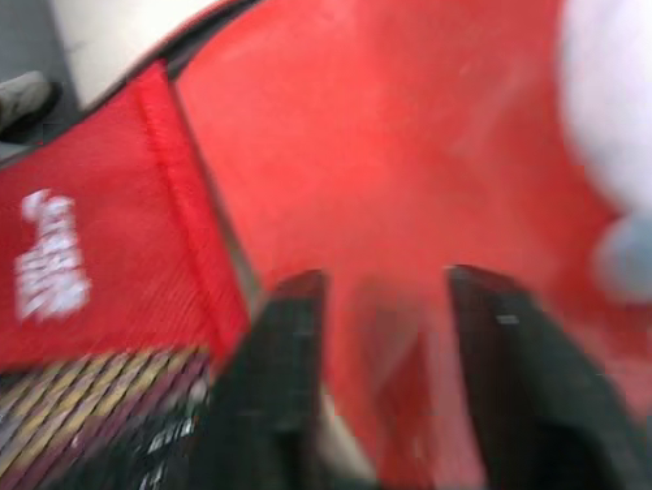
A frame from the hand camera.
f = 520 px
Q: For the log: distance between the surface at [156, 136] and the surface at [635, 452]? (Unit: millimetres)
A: Around 124 millimetres, point to point.
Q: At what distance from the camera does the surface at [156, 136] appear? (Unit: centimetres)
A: 14 centimetres or so.
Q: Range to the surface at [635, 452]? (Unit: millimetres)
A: It's roughly 59 millimetres from the lens.
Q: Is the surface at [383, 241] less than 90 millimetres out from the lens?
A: No.
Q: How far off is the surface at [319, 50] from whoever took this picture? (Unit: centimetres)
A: About 15 centimetres from the camera.
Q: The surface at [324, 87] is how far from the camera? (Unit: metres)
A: Looks like 0.13 metres.
